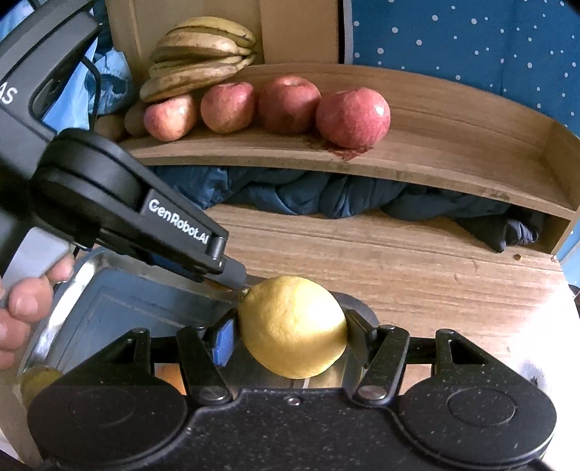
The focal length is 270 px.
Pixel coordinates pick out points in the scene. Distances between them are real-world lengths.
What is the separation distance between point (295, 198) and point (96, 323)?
23.2 cm

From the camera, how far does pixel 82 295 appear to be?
215 millimetres

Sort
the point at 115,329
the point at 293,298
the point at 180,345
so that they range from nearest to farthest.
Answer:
the point at 180,345 → the point at 293,298 → the point at 115,329

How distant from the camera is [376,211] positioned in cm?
27.6

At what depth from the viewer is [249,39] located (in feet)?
0.787

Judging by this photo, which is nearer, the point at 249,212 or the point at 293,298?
the point at 293,298

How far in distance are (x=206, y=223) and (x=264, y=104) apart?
0.197m

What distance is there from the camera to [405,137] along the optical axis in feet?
0.843

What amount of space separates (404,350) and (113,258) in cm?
27.3

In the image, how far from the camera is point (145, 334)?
81mm

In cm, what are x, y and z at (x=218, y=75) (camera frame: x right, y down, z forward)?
(-7.8, -18.2, 23.2)

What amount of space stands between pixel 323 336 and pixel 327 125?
0.601 feet

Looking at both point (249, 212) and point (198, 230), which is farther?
point (249, 212)

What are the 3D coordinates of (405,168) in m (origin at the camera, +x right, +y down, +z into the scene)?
(0.097, -0.071, 0.215)

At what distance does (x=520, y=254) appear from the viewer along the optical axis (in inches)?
8.63

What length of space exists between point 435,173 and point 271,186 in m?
0.162

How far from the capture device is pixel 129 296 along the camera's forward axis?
0.704 feet

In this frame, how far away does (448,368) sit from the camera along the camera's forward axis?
0.062 meters

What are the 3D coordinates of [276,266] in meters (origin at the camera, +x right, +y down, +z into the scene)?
(-0.015, 0.014, 0.234)

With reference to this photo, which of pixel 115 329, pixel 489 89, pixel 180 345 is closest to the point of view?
pixel 180 345

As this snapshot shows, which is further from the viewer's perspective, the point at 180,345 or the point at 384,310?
the point at 384,310

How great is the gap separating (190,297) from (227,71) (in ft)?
0.764

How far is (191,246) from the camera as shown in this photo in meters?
0.098
